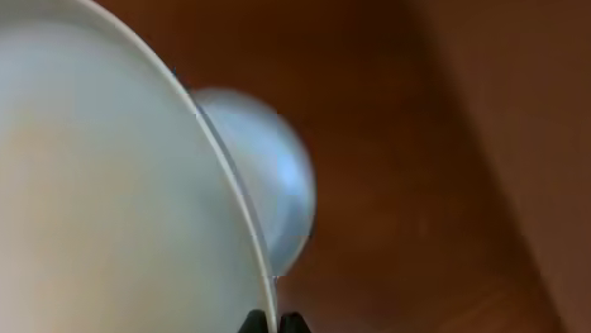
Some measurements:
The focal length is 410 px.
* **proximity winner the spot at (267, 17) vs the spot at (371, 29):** The spot at (267, 17)
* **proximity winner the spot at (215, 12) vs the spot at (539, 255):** The spot at (215, 12)
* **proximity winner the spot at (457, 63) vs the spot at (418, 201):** The spot at (418, 201)
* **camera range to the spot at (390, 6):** 0.67 meters
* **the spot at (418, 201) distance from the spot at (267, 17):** 0.31 meters
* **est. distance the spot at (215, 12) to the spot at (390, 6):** 0.32 meters
